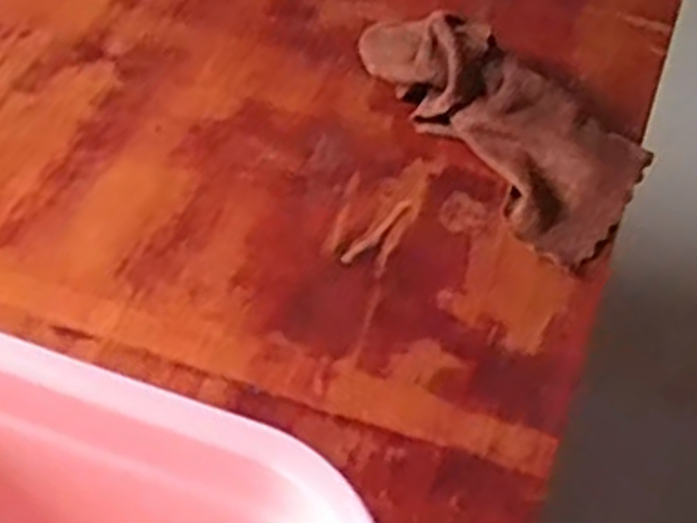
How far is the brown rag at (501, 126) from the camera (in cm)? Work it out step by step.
Opposite edges: (367, 27), (620, 223)
Actual size ≈ 18.8 cm
Apparent size = √((620 - 367)² + (223 - 27)²) = 320 px
Focal length ≈ 1090 px
Depth = focal length × actual size / apparent size = 1090 × 18.8 / 320 = 64.0 cm
